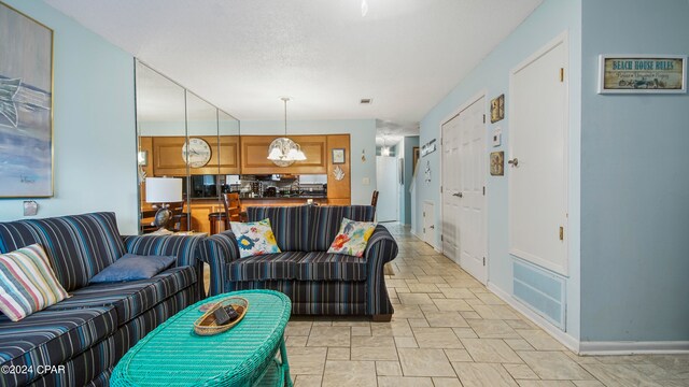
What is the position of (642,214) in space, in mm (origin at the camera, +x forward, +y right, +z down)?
(1910, 1952, 138)

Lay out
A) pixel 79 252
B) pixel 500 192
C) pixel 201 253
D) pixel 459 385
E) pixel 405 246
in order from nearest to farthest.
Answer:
1. pixel 459 385
2. pixel 79 252
3. pixel 201 253
4. pixel 500 192
5. pixel 405 246

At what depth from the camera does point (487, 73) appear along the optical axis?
314 centimetres

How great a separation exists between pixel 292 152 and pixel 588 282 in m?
4.07

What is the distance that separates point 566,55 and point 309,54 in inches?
87.1

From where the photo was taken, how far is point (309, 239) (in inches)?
116

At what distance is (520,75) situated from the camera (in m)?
2.53

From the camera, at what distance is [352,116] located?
5641mm

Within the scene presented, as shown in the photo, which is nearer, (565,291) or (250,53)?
(565,291)

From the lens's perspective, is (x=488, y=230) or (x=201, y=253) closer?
(x=201, y=253)

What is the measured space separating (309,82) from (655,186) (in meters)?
3.44

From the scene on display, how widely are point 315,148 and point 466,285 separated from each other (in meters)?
3.77

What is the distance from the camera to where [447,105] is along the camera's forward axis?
14.5 feet

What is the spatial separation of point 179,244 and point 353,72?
264 cm

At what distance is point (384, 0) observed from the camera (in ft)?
7.08

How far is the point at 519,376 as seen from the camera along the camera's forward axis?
1711mm

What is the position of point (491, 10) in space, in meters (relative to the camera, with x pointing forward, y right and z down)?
(2.30, 1.16, -1.45)

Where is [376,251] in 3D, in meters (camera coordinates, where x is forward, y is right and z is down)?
(2.38, 0.26, 0.47)

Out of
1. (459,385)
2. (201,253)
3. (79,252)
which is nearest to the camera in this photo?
(459,385)

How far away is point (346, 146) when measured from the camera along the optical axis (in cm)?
584

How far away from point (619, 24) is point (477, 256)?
94.6 inches

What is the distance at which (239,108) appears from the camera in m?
5.02

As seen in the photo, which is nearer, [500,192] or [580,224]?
[580,224]
